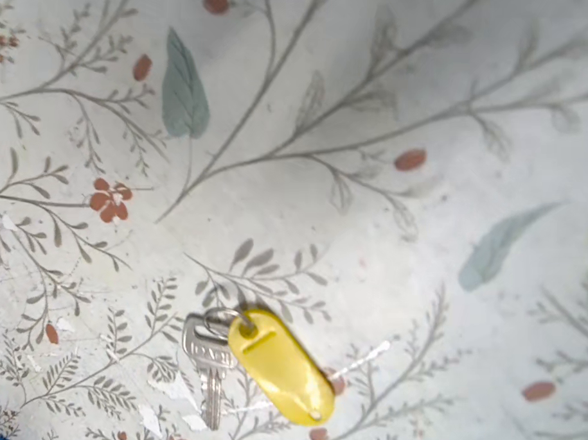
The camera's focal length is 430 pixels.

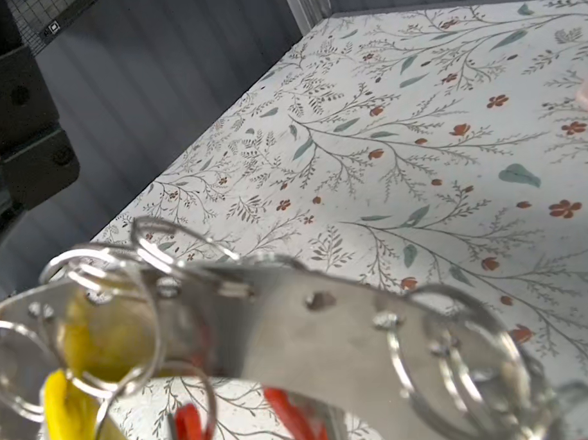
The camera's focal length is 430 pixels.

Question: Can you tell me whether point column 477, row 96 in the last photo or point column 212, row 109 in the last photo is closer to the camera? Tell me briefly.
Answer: Point column 477, row 96 in the last photo is closer to the camera.

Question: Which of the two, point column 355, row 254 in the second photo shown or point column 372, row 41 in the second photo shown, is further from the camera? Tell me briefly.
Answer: Point column 372, row 41 in the second photo shown, I'd say.

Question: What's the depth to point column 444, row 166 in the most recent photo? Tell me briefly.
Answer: Point column 444, row 166 in the most recent photo sits about 17.7 in away.

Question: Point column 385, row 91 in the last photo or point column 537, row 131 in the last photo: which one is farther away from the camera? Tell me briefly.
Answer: That would be point column 385, row 91 in the last photo.

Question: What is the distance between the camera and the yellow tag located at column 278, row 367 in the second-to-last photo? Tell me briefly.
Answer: Its depth is about 6.5 in.

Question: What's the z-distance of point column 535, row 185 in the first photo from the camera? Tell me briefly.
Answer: Maybe 5.5 in.

